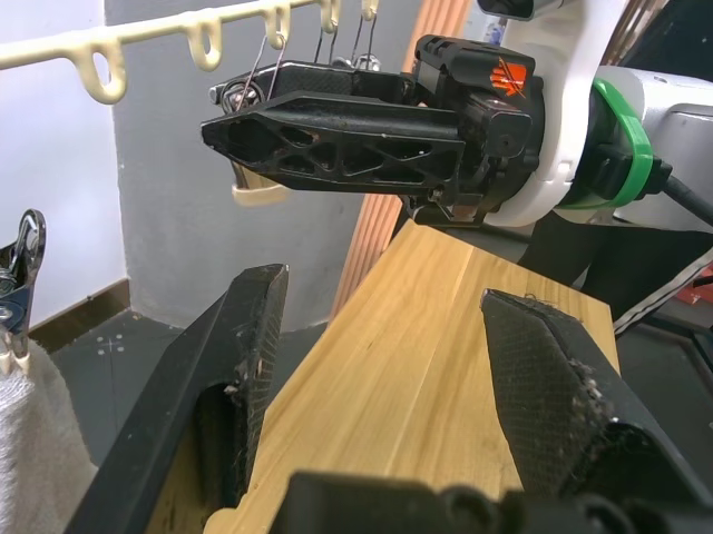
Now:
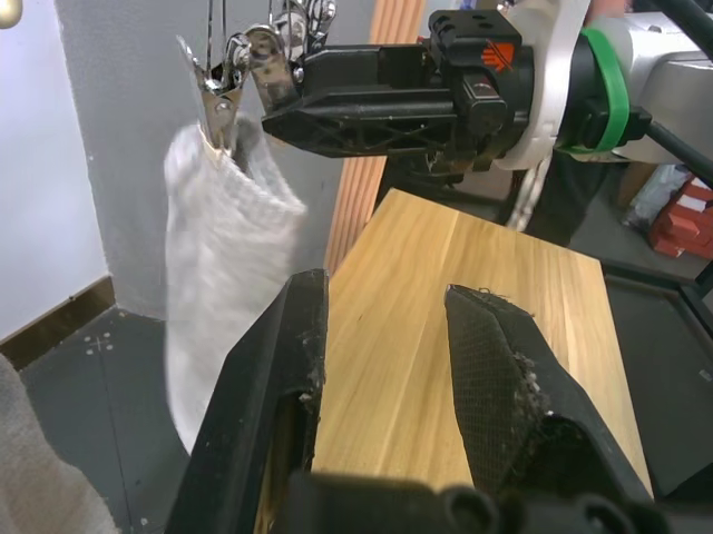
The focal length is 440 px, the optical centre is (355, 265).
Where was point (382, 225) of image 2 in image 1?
[398, 254]
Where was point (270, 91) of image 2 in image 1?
moved
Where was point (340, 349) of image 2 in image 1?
[349, 374]
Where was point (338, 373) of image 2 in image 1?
[345, 397]
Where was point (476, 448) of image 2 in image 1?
on the gripper
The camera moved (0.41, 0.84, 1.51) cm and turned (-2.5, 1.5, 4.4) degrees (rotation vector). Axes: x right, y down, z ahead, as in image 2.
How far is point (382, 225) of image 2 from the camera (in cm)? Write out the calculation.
Same point in image 1: (398, 254)
Lens distortion: small
Corrected for the turn = (398, 254) rotated by (2.5, -1.5, -4.4) degrees = (385, 232)
Disparity in y = 232 - 225 = 7 px, too small to triangulate
Estimated depth: about 57.0 cm
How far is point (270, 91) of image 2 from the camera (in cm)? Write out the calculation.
Same point in image 1: it moved, so can't triangulate
Estimated depth: about 16.2 cm
